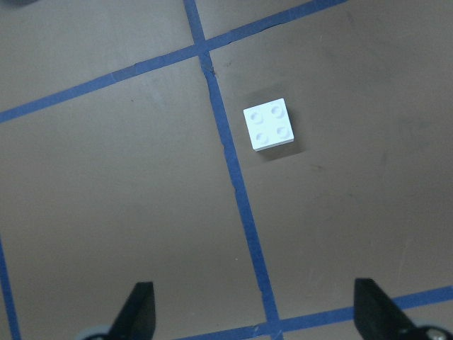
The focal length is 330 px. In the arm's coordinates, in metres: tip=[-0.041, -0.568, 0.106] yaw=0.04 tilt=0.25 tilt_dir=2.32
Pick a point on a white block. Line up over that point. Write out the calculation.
White block: at (266, 120)
Where the gripper would land: (265, 251)
Gap right in the picture ~ 0.006 m
Gap up in the picture ~ 0.101 m
Picture right, in the arm's axes = (cos(yaw), sin(yaw)) = (cos(0.04), sin(0.04)) = (0.999, 0.040)
Picture up, in the arm's axes = (-sin(yaw), cos(yaw)) = (-0.040, 0.999)
Move = gap right * picture right + gap up * picture up = 0.006 * (0.999, 0.040) + 0.101 * (-0.040, 0.999) = (0.002, 0.101) m
New position = tip + move = (-0.041, -0.568) + (0.002, 0.101) = (-0.039, -0.467) m
Length of the move = sqrt(0.002**2 + 0.101**2) = 0.101 m
Already lined up (within 0.02 m)? 0.101 >= 0.02, so no
